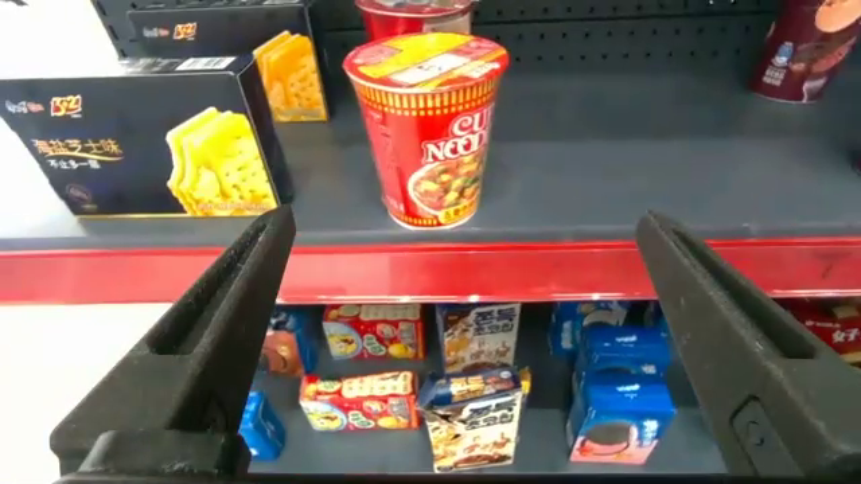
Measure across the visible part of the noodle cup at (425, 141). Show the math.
Real size ≈ 11.9 cm
Edges: (425, 32), (425, 226)
Size in pixels = 226 - 32 = 194 px
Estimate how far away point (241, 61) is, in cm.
25.5
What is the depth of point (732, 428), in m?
0.083
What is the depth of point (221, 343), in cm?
8.2
